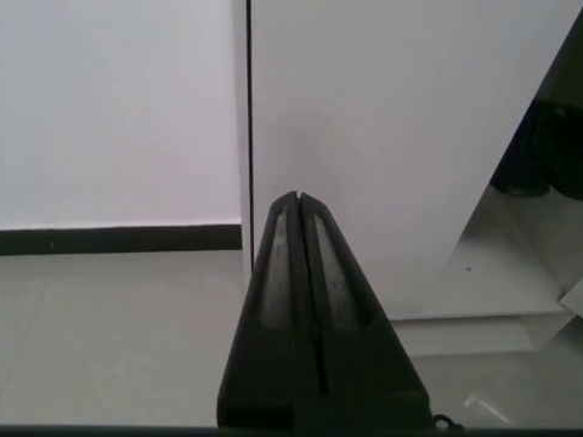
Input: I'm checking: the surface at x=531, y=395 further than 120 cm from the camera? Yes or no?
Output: no
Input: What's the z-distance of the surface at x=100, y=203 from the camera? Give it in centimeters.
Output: 65.0 cm
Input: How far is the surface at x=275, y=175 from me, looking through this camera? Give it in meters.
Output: 0.352 m
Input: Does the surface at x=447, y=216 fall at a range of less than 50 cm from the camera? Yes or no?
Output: yes
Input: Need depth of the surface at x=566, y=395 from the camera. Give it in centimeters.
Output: 64.9 cm
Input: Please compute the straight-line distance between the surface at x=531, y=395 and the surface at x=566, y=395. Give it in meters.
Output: 0.057 m
